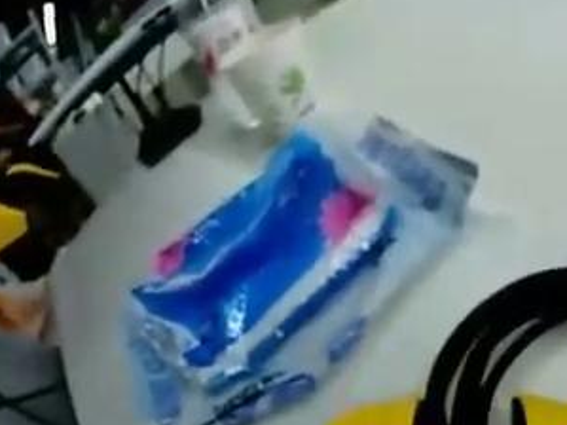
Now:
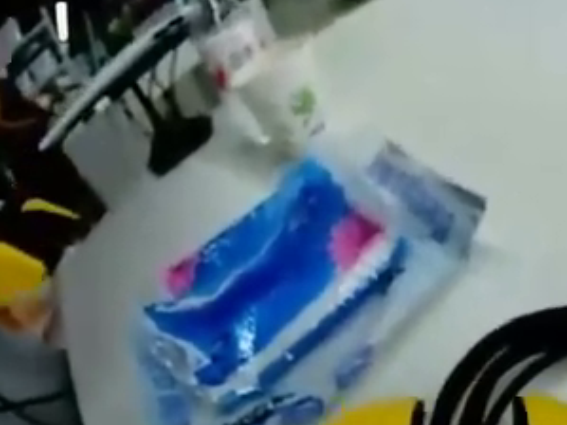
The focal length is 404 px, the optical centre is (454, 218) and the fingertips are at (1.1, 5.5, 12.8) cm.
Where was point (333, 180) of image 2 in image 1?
[323, 153]
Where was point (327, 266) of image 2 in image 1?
[317, 240]
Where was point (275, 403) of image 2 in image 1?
[266, 382]
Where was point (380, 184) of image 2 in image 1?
[370, 159]
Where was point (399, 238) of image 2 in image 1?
[389, 207]
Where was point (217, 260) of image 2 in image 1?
[206, 240]
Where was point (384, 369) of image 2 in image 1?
[377, 340]
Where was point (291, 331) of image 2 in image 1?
[280, 307]
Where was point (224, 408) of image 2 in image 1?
[214, 390]
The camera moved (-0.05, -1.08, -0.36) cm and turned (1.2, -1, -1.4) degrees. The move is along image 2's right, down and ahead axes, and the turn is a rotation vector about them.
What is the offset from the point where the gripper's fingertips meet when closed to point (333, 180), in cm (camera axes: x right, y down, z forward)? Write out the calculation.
Match in image 1: (323, 153)
Lens distortion: too large to triangulate
Estimated depth ~ 19.7 cm
Right of the camera ~ -6.1 cm
Down from the camera ~ -1.9 cm
Offset = (right, down, depth) - fingertips = (-6.1, -1.9, 19.7) - (1.1, 5.5, 12.8) = (-7.2, -7.4, 6.9) cm
Between the fingers? no
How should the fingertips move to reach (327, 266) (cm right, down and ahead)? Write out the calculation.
Match in image 1: (317, 240)
Lens distortion: small
Corrected for the turn = (317, 240) rotated by (-1.2, 1, 1.4) degrees = (324, 245)
Parallax in y = 245 - 266 = -21 px
Pixels from centre = 245 - 218 = 27 px
Depth = (focal length * move down - pixels from centre * move ahead) / parallax = (404 * (-1.08) - 27 * (-0.36)) / (-21) = (-436.32 - (-9.72)) / (-21) = -426.6 / (-21) = 20.3 cm
Right of the camera ~ -6.7 cm
Down from the camera ~ 2.5 cm
Offset = (right, down, depth) - fingertips = (-6.7, 2.5, 20.3) - (1.1, 5.5, 12.8) = (-7.8, -3.0, 7.5) cm
Between the fingers? no
